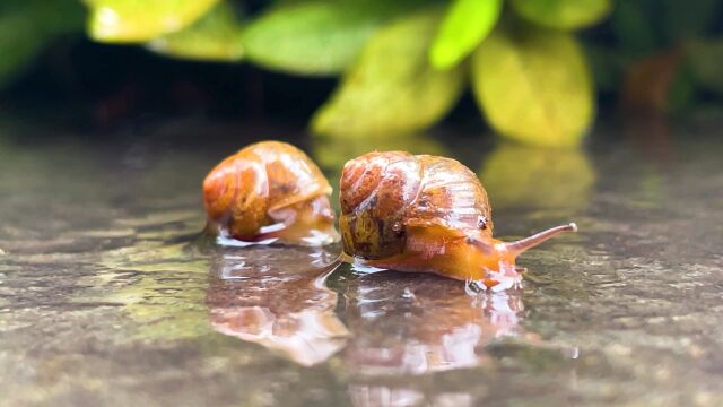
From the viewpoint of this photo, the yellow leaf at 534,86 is 21.3 centimetres away.
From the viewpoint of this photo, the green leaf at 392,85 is 21.9 centimetres away.
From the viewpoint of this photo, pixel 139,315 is 12.9 centimetres away.
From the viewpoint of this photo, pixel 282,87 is 29.3 centimetres away.
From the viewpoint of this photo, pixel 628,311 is 12.8 centimetres away.
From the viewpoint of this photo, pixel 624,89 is 28.7 centimetres away.
